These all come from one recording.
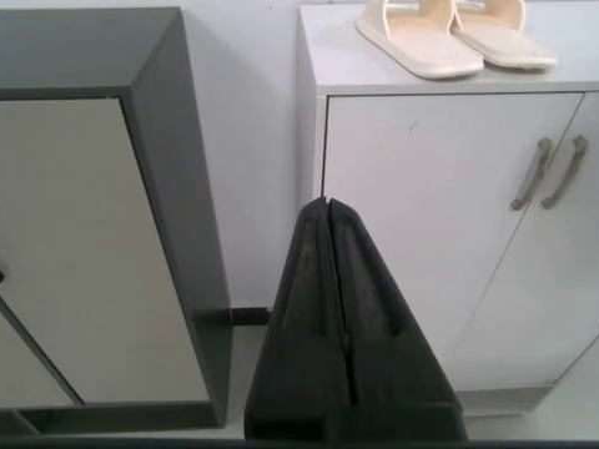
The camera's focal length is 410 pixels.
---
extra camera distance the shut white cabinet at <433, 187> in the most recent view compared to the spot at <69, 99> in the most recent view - 73 mm
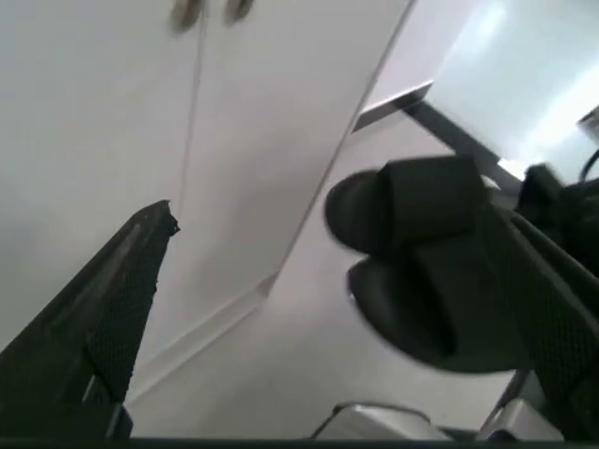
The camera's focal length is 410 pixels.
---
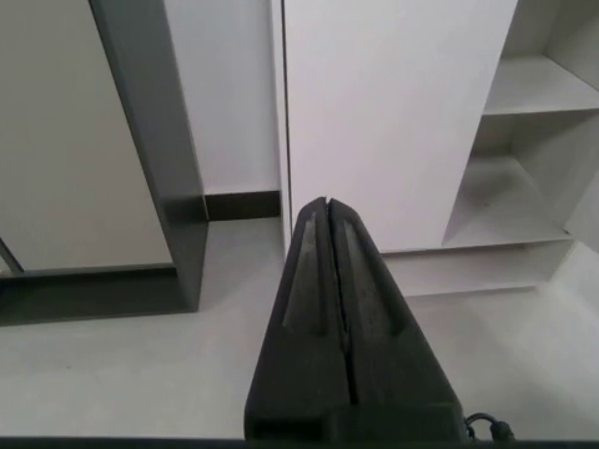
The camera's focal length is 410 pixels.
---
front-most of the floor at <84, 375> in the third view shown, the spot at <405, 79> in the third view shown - the spot at <405, 79> in the third view shown
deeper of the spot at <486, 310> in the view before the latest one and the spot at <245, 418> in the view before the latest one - the spot at <245, 418> in the view before the latest one
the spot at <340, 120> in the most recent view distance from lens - 505 mm
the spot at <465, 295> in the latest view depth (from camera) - 762 mm
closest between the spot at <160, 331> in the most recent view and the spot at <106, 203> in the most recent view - the spot at <106, 203> in the most recent view
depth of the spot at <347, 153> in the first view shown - 379 mm
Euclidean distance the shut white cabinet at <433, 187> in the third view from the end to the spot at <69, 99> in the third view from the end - 343 mm
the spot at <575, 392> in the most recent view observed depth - 633 mm
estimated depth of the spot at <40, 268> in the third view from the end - 478 mm
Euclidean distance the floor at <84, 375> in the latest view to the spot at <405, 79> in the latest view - 652 mm
